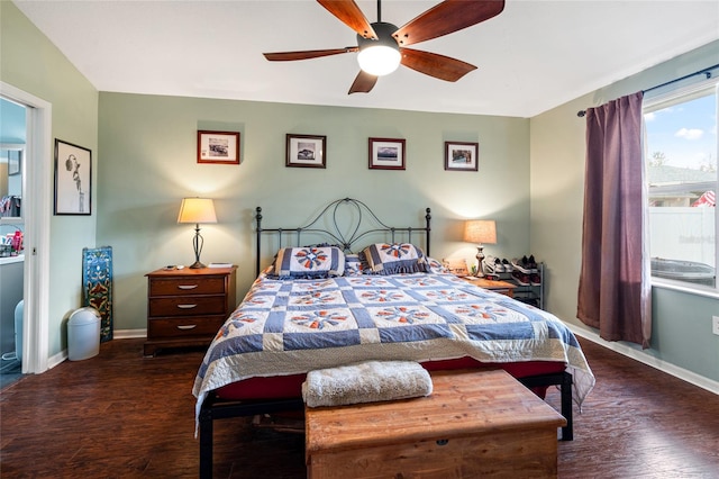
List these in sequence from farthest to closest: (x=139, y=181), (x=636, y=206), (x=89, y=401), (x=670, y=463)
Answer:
(x=139, y=181), (x=636, y=206), (x=89, y=401), (x=670, y=463)

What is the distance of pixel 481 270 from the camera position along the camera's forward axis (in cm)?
367

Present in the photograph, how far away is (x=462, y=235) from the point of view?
3932mm

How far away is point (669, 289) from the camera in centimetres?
262

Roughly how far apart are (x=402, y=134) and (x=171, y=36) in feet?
7.74

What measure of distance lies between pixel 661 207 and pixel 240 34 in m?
3.64

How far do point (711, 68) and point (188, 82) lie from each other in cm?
418

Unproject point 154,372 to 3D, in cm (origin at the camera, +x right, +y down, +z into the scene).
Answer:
(-163, 106, 261)

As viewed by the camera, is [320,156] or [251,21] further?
[320,156]

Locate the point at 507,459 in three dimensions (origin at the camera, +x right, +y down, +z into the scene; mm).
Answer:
(571, 850, 1272)

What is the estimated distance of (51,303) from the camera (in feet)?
8.87

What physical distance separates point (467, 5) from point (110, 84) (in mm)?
3405

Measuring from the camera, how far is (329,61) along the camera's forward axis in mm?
2777

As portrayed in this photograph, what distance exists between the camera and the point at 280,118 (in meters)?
3.57

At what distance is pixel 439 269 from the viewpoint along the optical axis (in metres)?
3.37

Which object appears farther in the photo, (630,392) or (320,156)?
(320,156)

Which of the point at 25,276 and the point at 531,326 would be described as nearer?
the point at 531,326

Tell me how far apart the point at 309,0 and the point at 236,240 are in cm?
233

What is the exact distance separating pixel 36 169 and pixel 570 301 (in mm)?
5050

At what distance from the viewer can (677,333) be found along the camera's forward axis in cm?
255

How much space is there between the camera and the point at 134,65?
2.84 meters

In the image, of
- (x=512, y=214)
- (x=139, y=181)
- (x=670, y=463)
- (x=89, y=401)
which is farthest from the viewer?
(x=512, y=214)

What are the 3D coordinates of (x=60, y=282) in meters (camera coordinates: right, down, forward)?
(-2.55, 0.37, 2.80)
